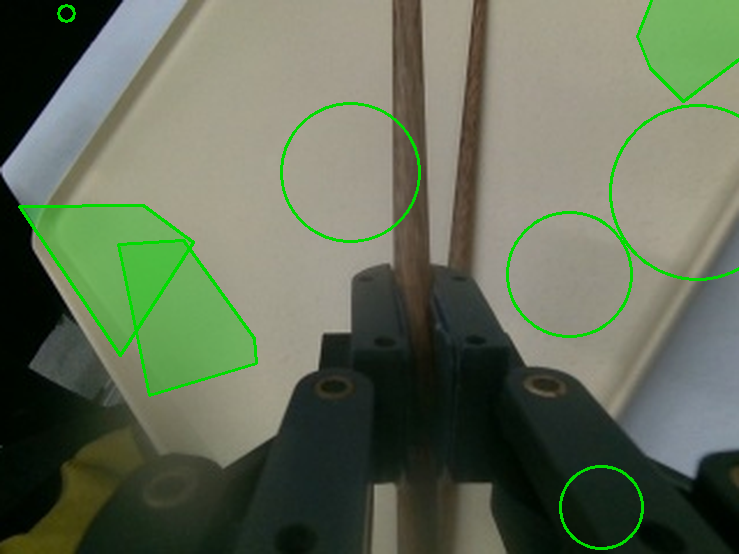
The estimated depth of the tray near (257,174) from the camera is 25.3 centimetres.
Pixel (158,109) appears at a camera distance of 34.9 centimetres.
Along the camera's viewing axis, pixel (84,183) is 36.8 centimetres out.
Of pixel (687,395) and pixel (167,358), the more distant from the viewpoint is pixel (167,358).
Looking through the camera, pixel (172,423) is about 21.1 centimetres away.
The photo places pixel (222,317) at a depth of 22.6 centimetres.
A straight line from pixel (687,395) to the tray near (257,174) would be 20.4 centimetres long.
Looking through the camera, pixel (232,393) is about 20.6 centimetres away.
